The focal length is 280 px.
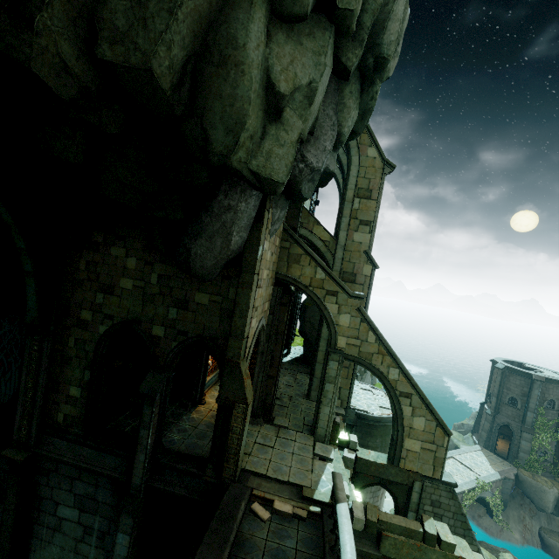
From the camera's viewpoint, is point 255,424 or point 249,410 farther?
point 255,424

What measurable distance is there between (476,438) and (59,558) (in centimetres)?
4004

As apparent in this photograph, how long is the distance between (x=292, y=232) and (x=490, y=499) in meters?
32.0

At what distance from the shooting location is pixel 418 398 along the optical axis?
43.5ft

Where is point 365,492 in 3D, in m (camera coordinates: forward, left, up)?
(18.17, -5.59, -13.83)

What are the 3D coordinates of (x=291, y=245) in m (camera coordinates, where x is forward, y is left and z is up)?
(14.11, -0.60, 1.70)

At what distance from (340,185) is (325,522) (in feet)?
79.5

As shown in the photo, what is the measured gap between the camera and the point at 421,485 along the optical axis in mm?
13242

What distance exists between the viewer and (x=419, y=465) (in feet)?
43.6

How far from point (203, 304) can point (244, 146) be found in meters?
5.75

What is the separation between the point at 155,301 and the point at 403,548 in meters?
12.4

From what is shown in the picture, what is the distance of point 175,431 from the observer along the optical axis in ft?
41.9

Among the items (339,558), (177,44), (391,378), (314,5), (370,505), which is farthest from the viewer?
(391,378)

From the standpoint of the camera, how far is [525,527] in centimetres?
2656

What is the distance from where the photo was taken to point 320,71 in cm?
888

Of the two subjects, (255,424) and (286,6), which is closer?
(286,6)

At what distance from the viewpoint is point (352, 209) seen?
57.9ft

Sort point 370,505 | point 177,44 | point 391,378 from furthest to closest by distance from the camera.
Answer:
point 391,378 > point 370,505 > point 177,44

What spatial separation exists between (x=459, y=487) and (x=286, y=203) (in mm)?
29114

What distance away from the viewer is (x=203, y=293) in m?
10.7

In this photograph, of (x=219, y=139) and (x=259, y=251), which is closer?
(x=219, y=139)

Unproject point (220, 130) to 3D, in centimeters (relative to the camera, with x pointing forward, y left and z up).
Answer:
(830, 175, 442)

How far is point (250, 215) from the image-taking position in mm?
9984
